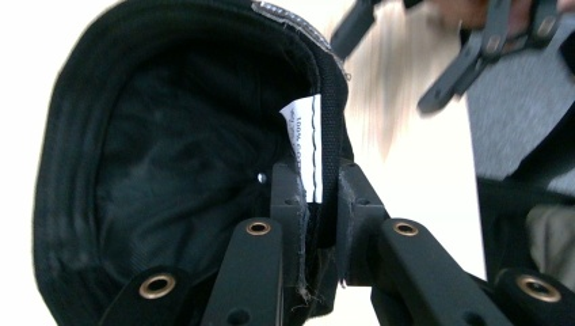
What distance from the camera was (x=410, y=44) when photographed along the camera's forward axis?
0.868 ft

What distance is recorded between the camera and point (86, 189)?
0.184 metres

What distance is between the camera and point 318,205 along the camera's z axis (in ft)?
0.304

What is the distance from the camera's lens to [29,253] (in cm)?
20.3

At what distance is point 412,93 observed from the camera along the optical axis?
24.5 cm

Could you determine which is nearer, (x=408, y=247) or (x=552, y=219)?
(x=408, y=247)

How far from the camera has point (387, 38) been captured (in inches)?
10.54

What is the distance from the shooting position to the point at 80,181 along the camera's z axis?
183 millimetres

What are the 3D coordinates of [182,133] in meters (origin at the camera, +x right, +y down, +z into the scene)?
(-0.071, -0.020, 0.201)

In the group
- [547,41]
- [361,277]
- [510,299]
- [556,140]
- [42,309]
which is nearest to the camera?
[510,299]

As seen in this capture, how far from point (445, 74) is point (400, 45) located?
118 mm

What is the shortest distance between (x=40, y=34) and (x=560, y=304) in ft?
1.307

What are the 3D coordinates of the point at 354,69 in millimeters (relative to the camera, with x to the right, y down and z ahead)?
(60, -81, 256)

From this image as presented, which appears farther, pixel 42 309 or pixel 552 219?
pixel 552 219

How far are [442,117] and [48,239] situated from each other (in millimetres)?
280

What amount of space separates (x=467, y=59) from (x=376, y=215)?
0.432 ft

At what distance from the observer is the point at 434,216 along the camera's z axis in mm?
205

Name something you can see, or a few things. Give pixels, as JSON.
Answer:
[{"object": "white label", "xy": [308, 148]}]
